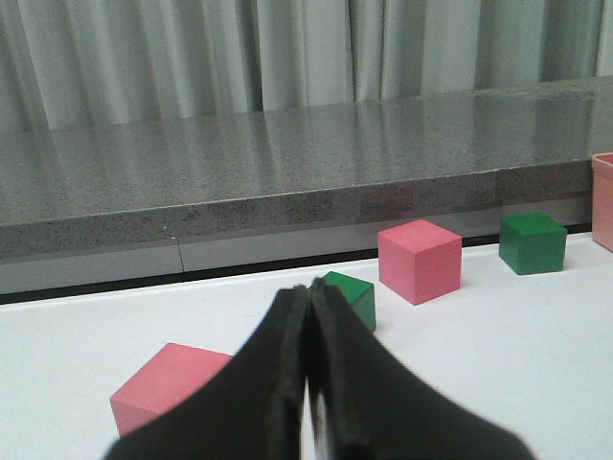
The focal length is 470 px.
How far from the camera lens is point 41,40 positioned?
3.374 feet

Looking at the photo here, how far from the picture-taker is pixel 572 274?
1.635 feet

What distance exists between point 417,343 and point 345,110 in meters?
0.708

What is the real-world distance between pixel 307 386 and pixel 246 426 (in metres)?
0.055

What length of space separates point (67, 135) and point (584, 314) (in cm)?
101.5

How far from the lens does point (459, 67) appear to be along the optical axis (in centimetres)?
115.5

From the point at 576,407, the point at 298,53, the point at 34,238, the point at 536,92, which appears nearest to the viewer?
the point at 576,407

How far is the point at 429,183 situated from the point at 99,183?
0.431 m

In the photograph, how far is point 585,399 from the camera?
34.5 centimetres

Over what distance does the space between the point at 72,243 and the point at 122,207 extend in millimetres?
67

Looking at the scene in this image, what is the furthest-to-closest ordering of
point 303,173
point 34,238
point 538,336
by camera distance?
point 303,173, point 34,238, point 538,336

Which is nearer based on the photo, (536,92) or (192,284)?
(192,284)

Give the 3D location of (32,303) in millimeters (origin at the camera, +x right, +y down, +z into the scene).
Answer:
(-315, 108, 542)

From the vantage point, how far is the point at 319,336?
9.9 centimetres

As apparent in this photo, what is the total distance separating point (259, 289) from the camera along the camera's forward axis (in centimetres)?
52.5

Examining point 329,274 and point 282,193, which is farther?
point 282,193

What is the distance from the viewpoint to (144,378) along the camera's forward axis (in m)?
0.315

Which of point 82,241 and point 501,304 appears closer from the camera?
point 501,304

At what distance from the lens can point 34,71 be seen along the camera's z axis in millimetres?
1043

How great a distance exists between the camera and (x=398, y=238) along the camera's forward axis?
48.1 cm

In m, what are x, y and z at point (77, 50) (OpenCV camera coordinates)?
(-0.522, -0.359, 1.074)

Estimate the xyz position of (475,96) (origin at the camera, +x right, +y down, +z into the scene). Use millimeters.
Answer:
(375, -250, 1053)

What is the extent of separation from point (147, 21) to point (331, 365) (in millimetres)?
1145
